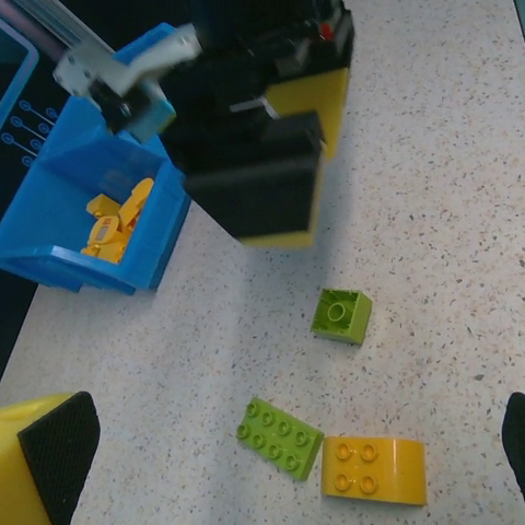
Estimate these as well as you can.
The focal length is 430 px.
Reaching the long green brick means the fingers travel 0.013 metres to the left, 0.163 metres down and 0.133 metres forward.
